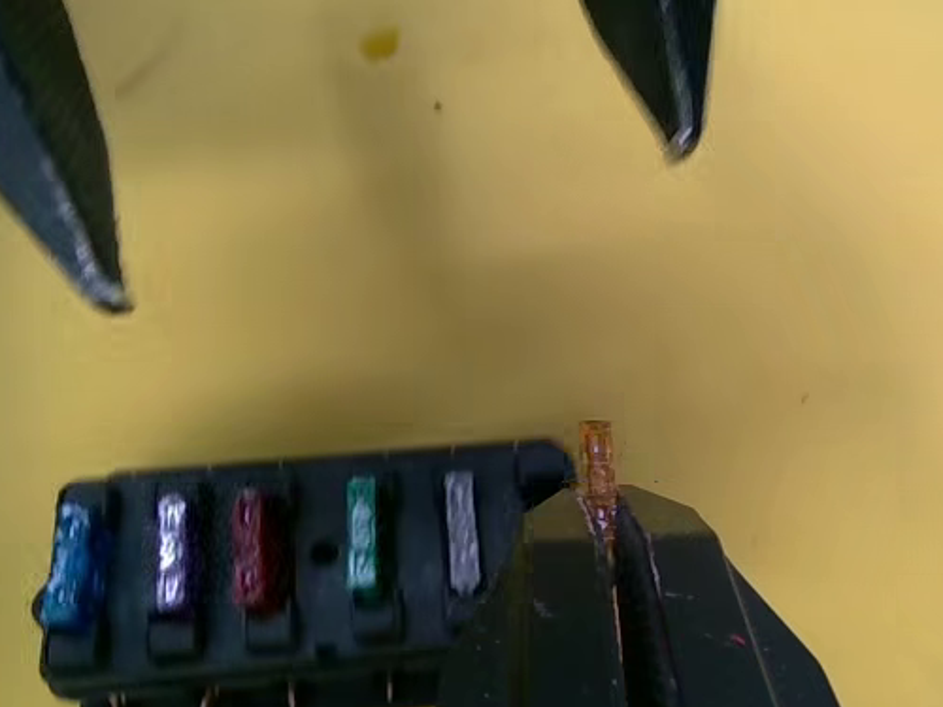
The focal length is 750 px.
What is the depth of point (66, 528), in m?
0.124
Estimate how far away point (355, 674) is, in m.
0.132
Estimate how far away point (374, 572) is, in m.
0.120
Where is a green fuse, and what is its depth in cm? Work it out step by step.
Position in the image: (359, 494)
Endpoints: (363, 477), (363, 596)
Size in the image = 596 − 477 = 119 px
Physical size ≈ 2.0 cm
Distance = focal length × physical size ÷ size in the image = 750 × 2.0 ÷ 119 = 12.6 cm
